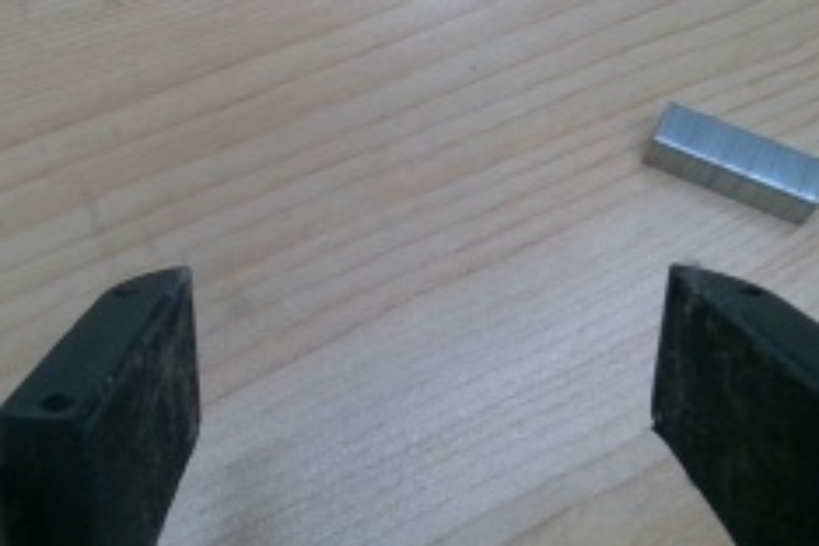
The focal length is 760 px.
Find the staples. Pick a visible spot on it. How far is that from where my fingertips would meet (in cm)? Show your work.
Where the fingertips would meet: at (415, 327), depth ≈ 11.4 cm
Staples: at (740, 162), depth ≈ 16.0 cm
Ahead = object depth − fingertip depth = 16.0 − 11.4 = 4.6 cm
Right of the fingertips ≈ 7.3 cm
Down from the fingertips ≈ -3.2 cm
Distance = √(ahead² + right² + down²) = √(4.6² + 7.3² + (-3.2)²) = 9.2 cm
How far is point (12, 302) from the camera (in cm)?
15.1
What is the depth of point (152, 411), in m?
0.084
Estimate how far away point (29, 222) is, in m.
0.160
